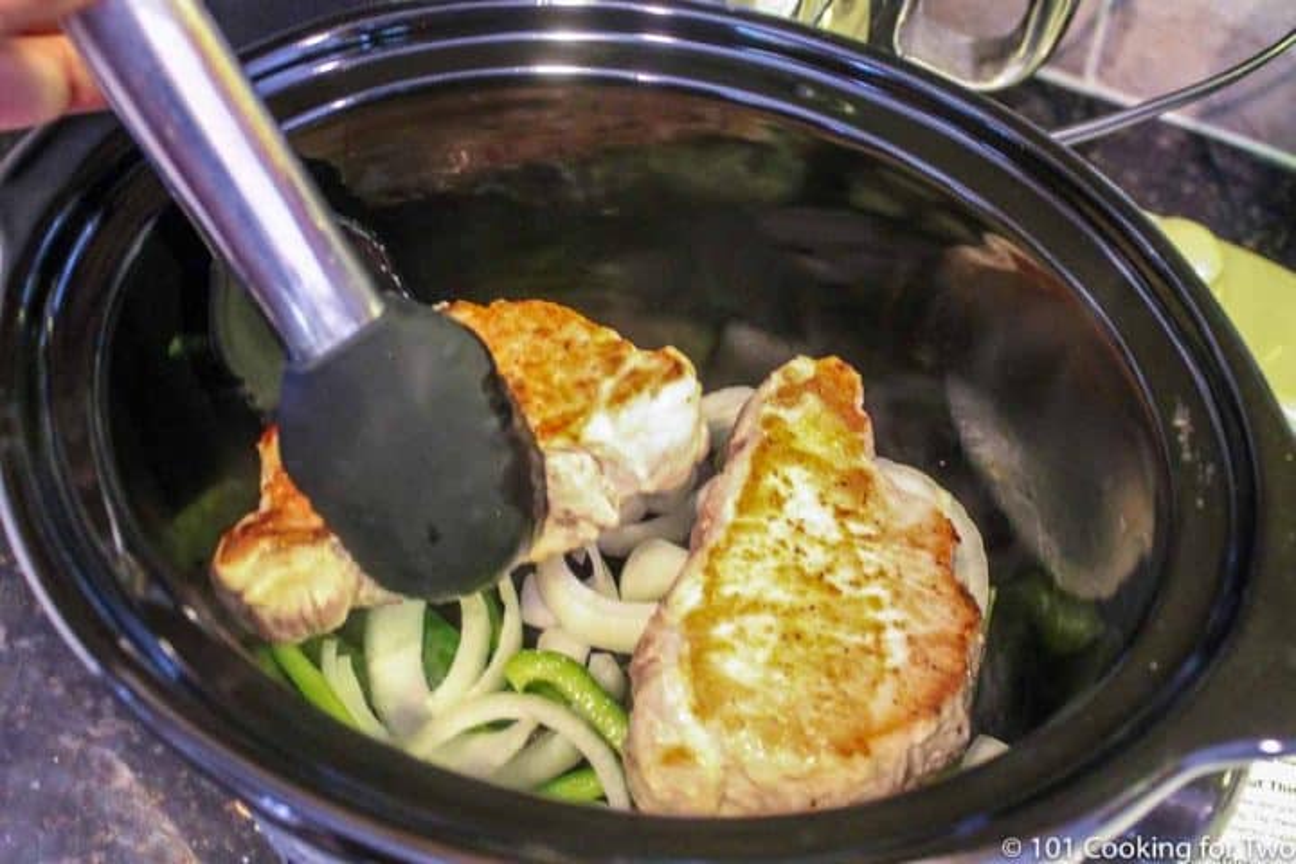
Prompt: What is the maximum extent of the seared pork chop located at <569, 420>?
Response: Approximately 136 millimetres.

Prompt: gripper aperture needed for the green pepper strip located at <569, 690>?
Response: Approximately 9 millimetres.

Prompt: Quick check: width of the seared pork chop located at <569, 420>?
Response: Approximately 70 millimetres.

